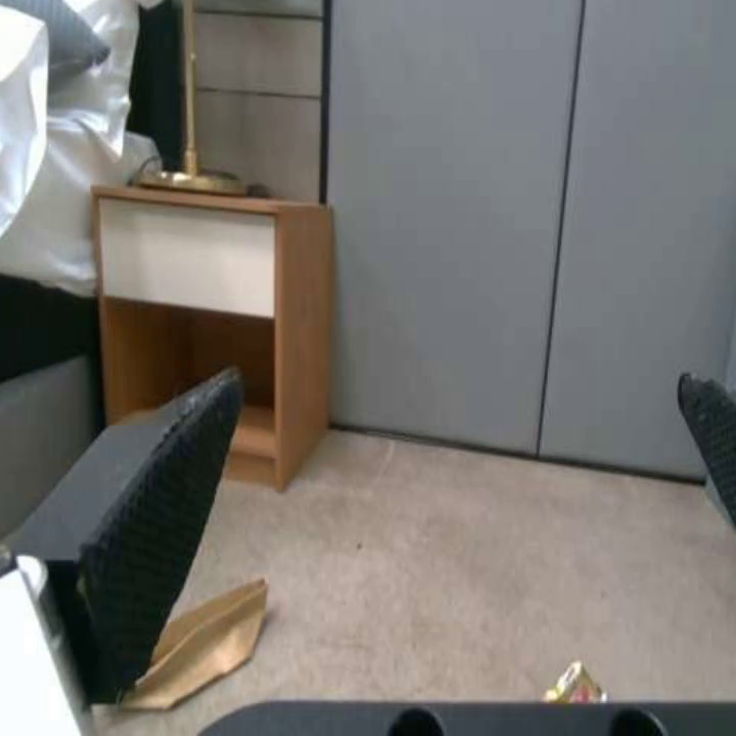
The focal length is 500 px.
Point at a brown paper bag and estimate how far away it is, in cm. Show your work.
Location: (203, 644)
Edge pixels: (178, 617), (216, 680)
Size in pixels = sqrt((216 - 178)**2 + (680 - 617)**2) = 74 px
Physical size ~ 9.3 cm
Depth = focal length * physical size / size in pixels = 500 * 9.3 / 74 = 62.8 cm
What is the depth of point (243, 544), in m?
0.86
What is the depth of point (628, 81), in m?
1.06
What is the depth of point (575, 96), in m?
1.09
